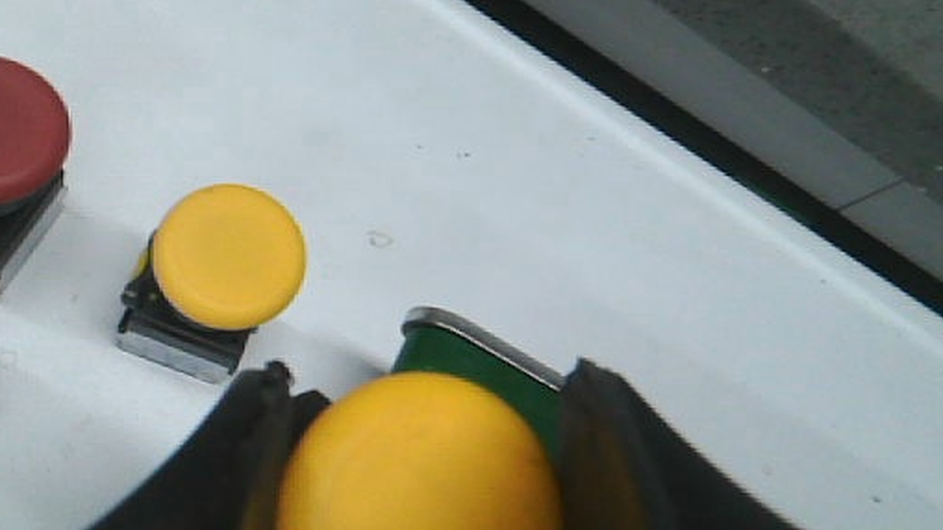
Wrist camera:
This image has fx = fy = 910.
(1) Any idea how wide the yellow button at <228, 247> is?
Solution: Roughly 3.8cm
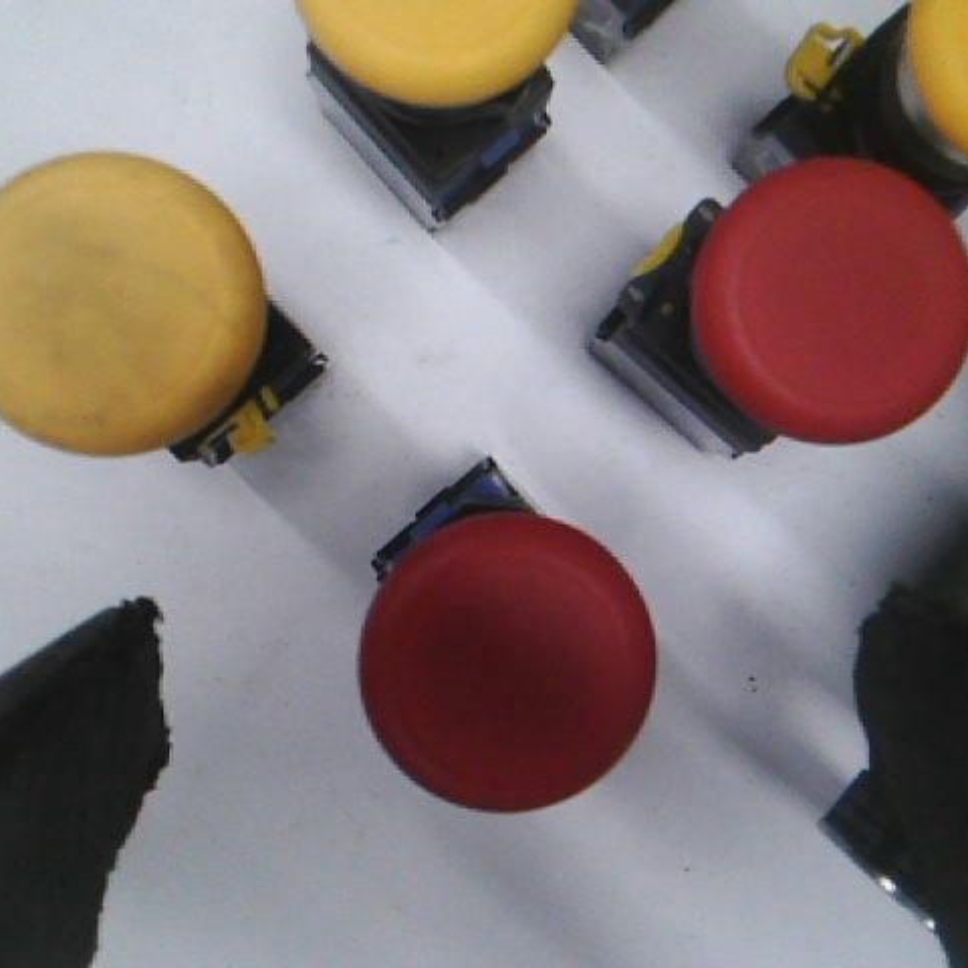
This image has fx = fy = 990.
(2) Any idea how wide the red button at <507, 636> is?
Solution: Roughly 3.7cm
